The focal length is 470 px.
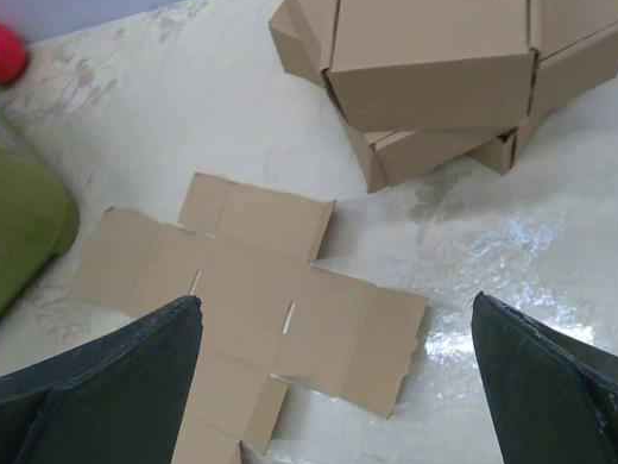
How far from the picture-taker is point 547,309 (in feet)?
1.135

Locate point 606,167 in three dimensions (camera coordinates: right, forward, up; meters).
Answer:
(0.243, 0.366, 0.053)

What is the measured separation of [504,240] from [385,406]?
16.4 centimetres

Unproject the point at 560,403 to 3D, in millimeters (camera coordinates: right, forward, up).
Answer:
(48, 86, -33)

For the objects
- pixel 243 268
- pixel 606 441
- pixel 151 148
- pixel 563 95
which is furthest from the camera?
pixel 151 148

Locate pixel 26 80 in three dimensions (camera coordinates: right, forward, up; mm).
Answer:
(-376, 648, 202)

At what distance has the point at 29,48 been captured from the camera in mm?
670

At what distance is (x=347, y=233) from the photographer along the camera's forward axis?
0.422 m

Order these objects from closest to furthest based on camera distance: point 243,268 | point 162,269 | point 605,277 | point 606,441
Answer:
point 606,441, point 605,277, point 243,268, point 162,269

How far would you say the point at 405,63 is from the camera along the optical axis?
0.243m

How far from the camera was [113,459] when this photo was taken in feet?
0.305

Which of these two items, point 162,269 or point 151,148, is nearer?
point 162,269

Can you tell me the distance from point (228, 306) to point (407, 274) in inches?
6.57

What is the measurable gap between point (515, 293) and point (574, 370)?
0.300 m

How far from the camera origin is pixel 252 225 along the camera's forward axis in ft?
1.499

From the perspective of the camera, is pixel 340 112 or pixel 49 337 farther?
pixel 49 337

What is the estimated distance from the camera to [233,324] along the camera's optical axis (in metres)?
0.429

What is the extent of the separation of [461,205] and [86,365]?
35.5cm

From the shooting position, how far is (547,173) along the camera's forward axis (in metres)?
0.380

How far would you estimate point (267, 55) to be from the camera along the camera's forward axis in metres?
0.524

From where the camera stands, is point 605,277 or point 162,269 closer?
point 605,277

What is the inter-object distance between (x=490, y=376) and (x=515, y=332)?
2.5 cm

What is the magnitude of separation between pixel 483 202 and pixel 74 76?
1.744 ft
